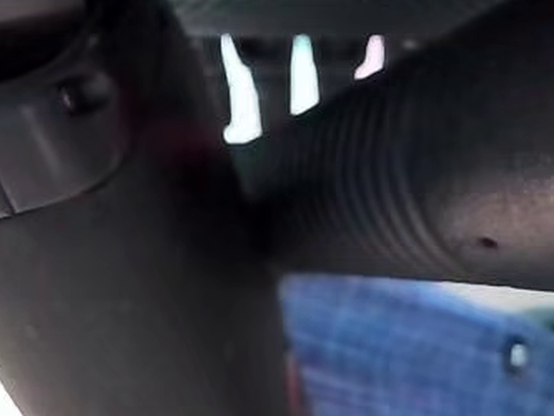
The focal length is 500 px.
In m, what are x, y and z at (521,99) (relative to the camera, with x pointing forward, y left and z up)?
(0.047, -0.023, 0.010)

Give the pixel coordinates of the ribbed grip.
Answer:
(549, 167)

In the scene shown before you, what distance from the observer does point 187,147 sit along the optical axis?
6.0 centimetres

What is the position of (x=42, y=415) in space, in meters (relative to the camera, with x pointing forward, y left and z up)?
(0.069, 0.031, -0.028)

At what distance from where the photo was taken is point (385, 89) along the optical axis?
2.37 inches

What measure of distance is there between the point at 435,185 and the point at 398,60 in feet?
0.061

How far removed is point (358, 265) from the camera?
0.221 ft

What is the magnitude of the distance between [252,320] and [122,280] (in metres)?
0.019

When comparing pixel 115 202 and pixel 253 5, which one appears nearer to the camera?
pixel 115 202

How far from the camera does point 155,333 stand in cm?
6.2

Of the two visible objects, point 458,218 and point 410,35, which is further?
point 410,35

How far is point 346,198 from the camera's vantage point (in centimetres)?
6.2

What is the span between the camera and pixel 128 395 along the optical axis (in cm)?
6.7

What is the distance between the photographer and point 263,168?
73mm

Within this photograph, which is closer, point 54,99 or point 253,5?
point 54,99

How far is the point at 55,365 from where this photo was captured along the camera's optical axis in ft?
0.212

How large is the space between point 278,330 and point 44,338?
0.031 metres

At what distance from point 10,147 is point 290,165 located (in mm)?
34
